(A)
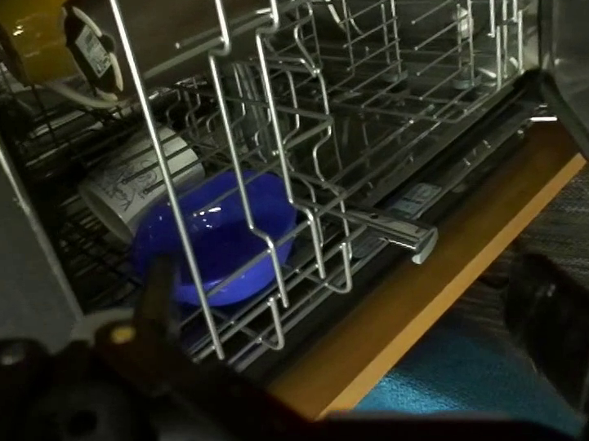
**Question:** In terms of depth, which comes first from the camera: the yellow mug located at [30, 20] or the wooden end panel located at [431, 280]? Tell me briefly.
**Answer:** The yellow mug, I think.

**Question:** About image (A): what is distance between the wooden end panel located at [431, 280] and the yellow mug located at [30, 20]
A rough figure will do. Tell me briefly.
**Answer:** About 0.41 m, straight-line.

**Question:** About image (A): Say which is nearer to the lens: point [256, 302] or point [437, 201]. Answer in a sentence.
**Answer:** Point [256, 302] is closer.

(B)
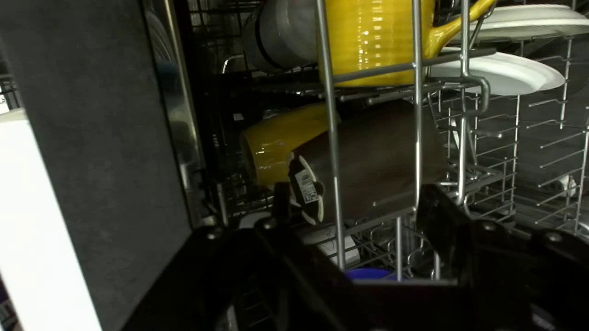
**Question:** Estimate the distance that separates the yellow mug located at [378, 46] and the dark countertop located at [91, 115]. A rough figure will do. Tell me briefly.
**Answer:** Estimated: 0.17 m.

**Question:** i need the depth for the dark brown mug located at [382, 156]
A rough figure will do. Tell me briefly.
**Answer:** 0.25 m, roughly.

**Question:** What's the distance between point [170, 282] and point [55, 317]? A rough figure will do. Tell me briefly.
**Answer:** Around 0.11 m, point to point.

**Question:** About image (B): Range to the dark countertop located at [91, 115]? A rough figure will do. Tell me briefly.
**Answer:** About 0.11 m from the camera.

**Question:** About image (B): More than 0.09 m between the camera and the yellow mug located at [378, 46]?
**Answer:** Yes

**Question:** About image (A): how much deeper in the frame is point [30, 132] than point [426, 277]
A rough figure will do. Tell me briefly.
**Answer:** Around 0.09 m, I think.

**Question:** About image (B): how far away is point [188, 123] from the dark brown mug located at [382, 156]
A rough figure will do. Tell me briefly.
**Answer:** About 0.14 m, straight-line.

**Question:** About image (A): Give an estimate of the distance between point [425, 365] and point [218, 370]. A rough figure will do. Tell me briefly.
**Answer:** Best guess: 0.60 m.

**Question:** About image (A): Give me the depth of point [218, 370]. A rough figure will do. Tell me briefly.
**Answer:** 0.09 m from the camera.

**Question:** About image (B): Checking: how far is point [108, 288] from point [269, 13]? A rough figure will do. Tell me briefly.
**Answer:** Estimated: 0.30 m.

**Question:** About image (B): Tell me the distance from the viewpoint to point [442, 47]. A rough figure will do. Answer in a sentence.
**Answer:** I'd estimate 0.23 m.

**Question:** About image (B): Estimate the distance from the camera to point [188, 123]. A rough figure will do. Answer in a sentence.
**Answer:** Point [188, 123] sits about 0.17 m away.

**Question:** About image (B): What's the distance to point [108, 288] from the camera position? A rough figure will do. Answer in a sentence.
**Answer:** I'd say 0.12 m.

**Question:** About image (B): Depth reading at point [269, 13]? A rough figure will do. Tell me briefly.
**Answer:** 0.34 m or so.

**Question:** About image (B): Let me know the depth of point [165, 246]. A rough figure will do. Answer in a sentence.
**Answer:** I'd say 0.13 m.

